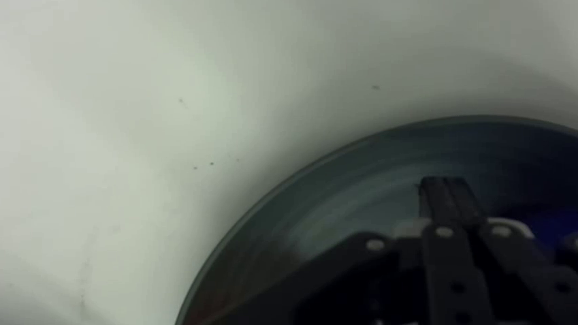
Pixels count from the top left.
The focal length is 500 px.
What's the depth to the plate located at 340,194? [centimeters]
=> The plate located at 340,194 sits about 21.8 cm away.
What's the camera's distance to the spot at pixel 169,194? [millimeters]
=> Roughly 229 mm.
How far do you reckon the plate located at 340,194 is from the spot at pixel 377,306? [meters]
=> Approximately 0.099 m.
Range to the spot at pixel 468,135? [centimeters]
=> Depth: 20.8 cm.
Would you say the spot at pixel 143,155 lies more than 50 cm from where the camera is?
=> No
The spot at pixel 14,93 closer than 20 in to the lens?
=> Yes
